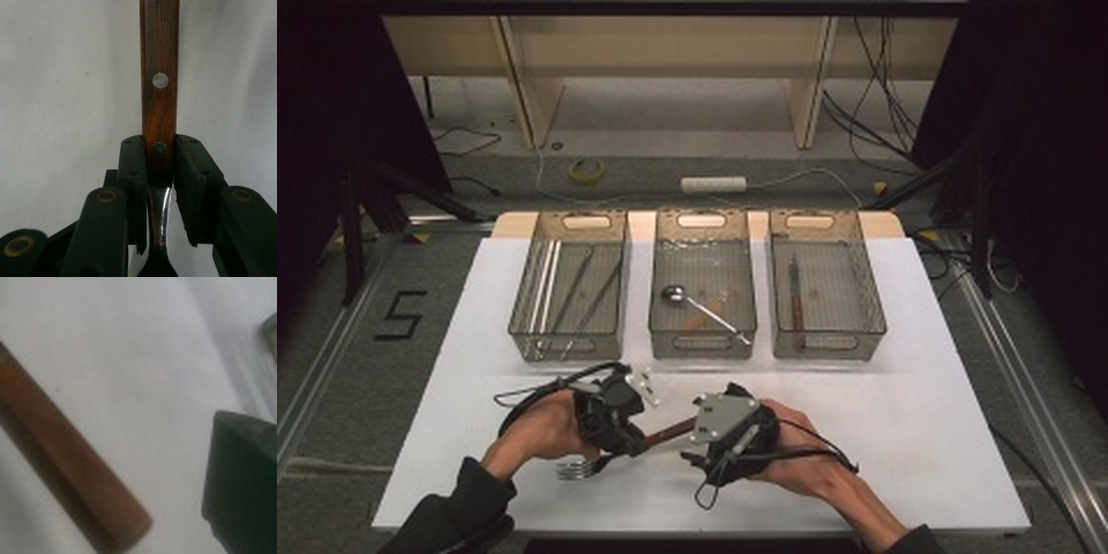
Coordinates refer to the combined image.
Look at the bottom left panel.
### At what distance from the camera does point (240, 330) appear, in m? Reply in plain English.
From the lens, point (240, 330) is about 0.235 m away.

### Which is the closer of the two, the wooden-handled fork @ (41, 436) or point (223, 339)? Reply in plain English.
When the wooden-handled fork @ (41, 436) and point (223, 339) are compared by distance to the camera, the closer is the wooden-handled fork @ (41, 436).

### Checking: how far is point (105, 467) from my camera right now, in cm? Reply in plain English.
Point (105, 467) is at a depth of 12.7 cm.

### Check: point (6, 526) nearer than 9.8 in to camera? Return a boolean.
True

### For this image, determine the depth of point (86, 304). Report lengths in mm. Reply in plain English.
Along the camera's viewing axis, point (86, 304) is 199 mm out.

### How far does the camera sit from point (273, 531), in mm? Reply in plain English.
From the lens, point (273, 531) is about 90 mm away.

